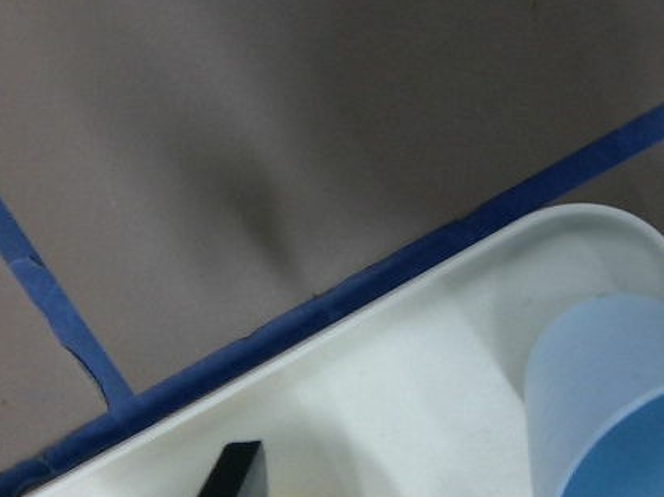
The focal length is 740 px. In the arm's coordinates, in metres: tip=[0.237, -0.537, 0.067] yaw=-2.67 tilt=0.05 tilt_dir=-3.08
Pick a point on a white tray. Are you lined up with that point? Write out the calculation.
White tray: at (442, 347)
Going straight down, the gripper lands at: (460, 341)
Offset right in the picture ≈ -0.005 m
Offset up in the picture ≈ -0.002 m
Picture right, in the arm's axes = (cos(yaw), sin(yaw)) = (cos(-2.67), sin(-2.67)) = (-0.891, -0.454)
Picture up, in the arm's axes = (-sin(yaw), cos(yaw)) = (0.454, -0.891)
Move = offset right × picture right + offset up × picture up = -0.005 × (-0.891, -0.454) + (-0.002) × (0.454, -0.891) = (0.004, 0.004) m
Target = tip + move = (0.237, -0.537) + (0.004, 0.004) = (0.241, -0.533) m
Length of the move = √(0.004² + 0.004²) = 0.006 m
Lined up (within 0.02 m)? 0.006 < 0.02, so yes
